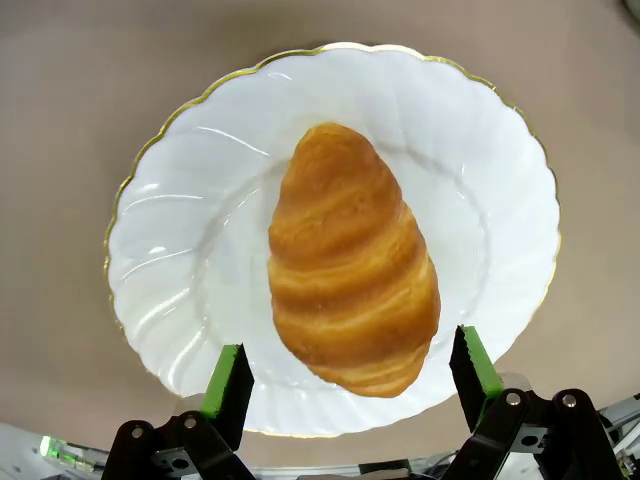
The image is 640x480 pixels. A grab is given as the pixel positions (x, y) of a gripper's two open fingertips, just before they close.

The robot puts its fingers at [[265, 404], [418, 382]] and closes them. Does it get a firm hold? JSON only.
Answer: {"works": false, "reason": "misses"}

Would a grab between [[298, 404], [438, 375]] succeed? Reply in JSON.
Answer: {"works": false, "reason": "misses"}

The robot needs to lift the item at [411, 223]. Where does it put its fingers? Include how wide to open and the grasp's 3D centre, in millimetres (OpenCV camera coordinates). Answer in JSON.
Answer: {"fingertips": [[244, 297], [450, 277]], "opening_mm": 89, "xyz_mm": [14, 18, 148]}

